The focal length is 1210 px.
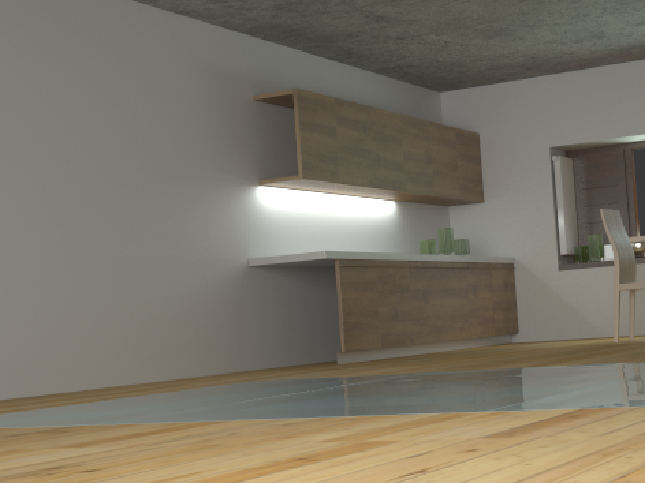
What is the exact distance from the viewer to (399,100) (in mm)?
10974

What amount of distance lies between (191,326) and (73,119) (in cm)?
160

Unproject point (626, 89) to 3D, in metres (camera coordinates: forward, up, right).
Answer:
(10.68, 1.37, 2.71)

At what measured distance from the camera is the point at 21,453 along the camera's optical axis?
316cm

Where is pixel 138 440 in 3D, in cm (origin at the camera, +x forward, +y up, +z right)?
(330, -53, -49)

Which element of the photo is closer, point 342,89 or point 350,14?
point 350,14

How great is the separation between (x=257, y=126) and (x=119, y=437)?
5790mm

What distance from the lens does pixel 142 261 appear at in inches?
310

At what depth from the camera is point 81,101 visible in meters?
7.55

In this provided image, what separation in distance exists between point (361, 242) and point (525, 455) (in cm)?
797

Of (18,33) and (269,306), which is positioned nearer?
(18,33)

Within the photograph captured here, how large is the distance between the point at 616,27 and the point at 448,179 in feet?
7.12

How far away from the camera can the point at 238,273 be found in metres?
8.69

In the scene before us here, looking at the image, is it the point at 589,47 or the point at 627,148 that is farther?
the point at 627,148

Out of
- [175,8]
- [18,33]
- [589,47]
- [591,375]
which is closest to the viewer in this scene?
[591,375]

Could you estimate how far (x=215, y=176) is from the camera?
858 centimetres

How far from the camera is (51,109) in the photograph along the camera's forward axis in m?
7.34

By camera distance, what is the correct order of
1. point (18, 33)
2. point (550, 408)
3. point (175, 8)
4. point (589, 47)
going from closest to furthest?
point (550, 408)
point (18, 33)
point (175, 8)
point (589, 47)

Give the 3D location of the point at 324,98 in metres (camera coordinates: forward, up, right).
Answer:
(9.17, 1.06, 0.02)

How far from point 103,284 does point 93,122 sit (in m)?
0.99

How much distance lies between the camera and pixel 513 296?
1114 cm

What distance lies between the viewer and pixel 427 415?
334cm

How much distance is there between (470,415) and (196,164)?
5.44 m
